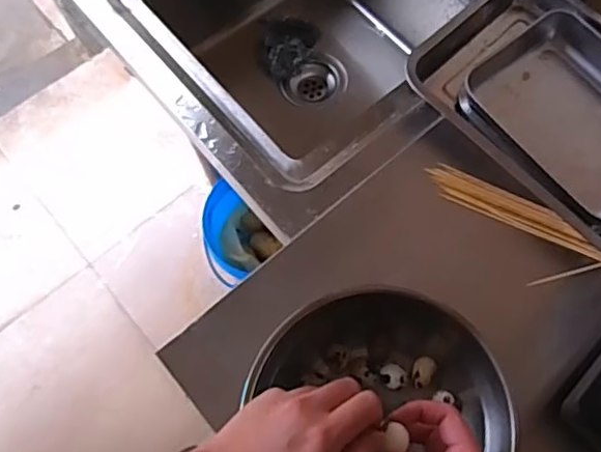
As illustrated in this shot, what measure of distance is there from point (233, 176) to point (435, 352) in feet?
1.041

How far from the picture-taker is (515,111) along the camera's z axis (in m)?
0.752

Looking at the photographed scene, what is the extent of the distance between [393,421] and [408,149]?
0.383 m

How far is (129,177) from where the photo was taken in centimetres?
167.1

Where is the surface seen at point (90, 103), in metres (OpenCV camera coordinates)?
(-0.592, -0.355, 1.761)

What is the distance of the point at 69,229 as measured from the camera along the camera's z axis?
1627 millimetres

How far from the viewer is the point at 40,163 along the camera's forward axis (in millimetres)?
1717

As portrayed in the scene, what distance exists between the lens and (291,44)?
1.001m

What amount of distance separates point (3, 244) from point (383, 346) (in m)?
1.293

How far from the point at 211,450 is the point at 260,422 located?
38 millimetres

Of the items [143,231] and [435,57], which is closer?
[435,57]

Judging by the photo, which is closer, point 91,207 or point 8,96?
point 91,207

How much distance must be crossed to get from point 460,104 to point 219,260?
0.832m

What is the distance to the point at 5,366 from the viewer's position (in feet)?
4.979

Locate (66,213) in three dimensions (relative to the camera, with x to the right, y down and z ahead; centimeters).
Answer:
(-61.6, -3.9, 166.8)

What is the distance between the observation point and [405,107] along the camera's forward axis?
0.781 meters

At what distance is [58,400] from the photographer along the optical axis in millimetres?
1494

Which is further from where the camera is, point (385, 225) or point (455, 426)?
point (385, 225)

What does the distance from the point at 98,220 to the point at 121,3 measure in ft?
2.941

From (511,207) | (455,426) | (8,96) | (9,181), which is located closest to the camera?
(455,426)

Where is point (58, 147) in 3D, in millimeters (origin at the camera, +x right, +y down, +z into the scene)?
(-666, -222, 1730)

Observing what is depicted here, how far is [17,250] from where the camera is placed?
5.353ft

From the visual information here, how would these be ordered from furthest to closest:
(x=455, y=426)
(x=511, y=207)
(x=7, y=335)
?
(x=7, y=335) → (x=511, y=207) → (x=455, y=426)
